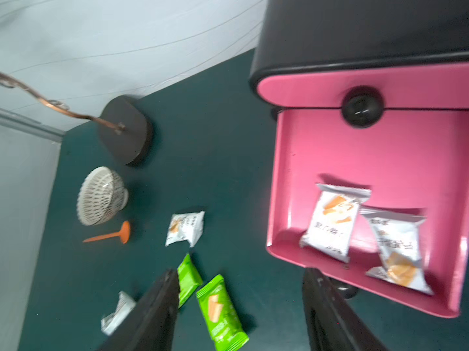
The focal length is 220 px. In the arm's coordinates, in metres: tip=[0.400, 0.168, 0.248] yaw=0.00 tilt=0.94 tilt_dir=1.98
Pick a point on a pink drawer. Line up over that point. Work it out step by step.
Pink drawer: at (357, 151)
Where the gripper would land: (311, 265)
Error right in the image ~ 0.063 m
Error up in the image ~ 0.111 m
Image right, in the arm's axes = (cos(yaw), sin(yaw)) = (cos(0.00), sin(0.00)) = (1.000, 0.000)
Image up, in the arm's axes = (-sin(yaw), cos(yaw)) = (0.000, 1.000)
Move = error right * image right + error up * image up = 0.063 * (1.000, 0.000) + 0.111 * (0.000, 1.000) = (0.063, 0.111) m
Target = tip + move = (0.400, 0.168) + (0.063, 0.111) = (0.463, 0.279) m
Distance to move = sqrt(0.063**2 + 0.111**2) = 0.128 m
Already lined up (within 0.02 m)? 0.128 >= 0.02, so no
